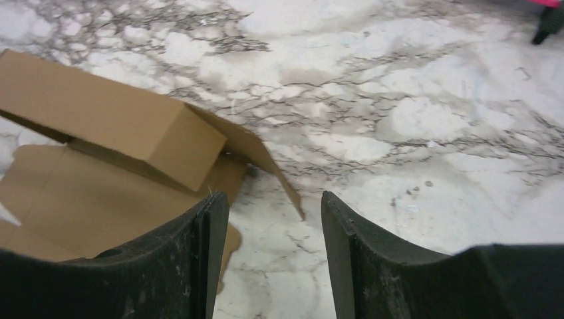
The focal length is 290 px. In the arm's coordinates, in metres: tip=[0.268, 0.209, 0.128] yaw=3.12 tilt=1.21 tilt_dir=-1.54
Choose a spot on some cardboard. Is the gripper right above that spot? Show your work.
Cardboard: pixel (153, 152)
Where the gripper would land: (295, 223)
Gap right in the picture ≈ -0.078 m
Gap up in the picture ≈ 0.033 m
Picture right, in the arm's axes = (cos(yaw), sin(yaw)) = (cos(3.12), sin(3.12)) = (-1.000, 0.022)
Picture up, in the arm's axes = (-sin(yaw), cos(yaw)) = (-0.022, -1.000)
Move = gap right × picture right + gap up × picture up = -0.078 × (-1.000, 0.022) + 0.033 × (-0.022, -1.000) = (0.077, -0.035) m
New position = tip + move = (0.268, 0.209) + (0.077, -0.035) = (0.345, 0.174) m
Length of the move = √(0.077² + (-0.035)²) = 0.085 m
Lined up (within 0.02 m)? 0.085 ≥ 0.02, so no
